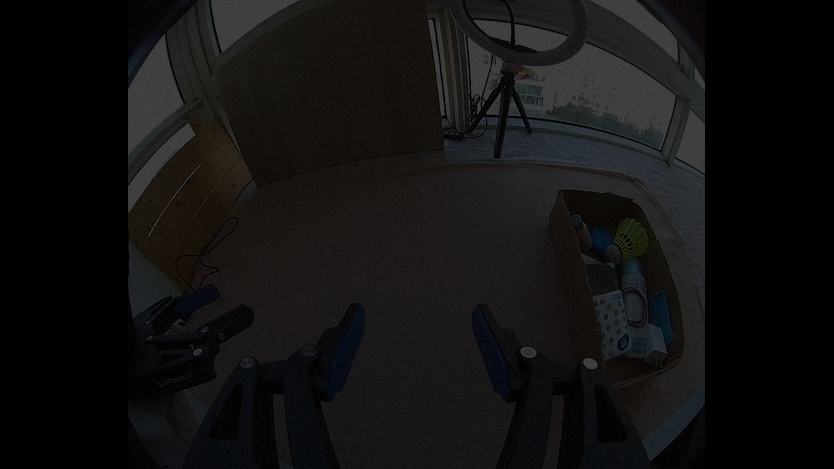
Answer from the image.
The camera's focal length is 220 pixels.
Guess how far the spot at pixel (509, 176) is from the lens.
37.3 centimeters
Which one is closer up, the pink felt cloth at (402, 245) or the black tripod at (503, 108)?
The pink felt cloth
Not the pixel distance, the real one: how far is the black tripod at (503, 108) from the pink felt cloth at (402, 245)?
34.9 centimeters
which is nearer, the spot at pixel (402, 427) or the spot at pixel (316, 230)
The spot at pixel (402, 427)
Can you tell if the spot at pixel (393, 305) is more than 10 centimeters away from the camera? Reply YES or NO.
YES
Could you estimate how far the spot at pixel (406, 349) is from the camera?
23.1 centimeters
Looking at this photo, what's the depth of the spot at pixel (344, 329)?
9.0 centimeters
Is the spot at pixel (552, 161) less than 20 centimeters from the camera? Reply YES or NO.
NO
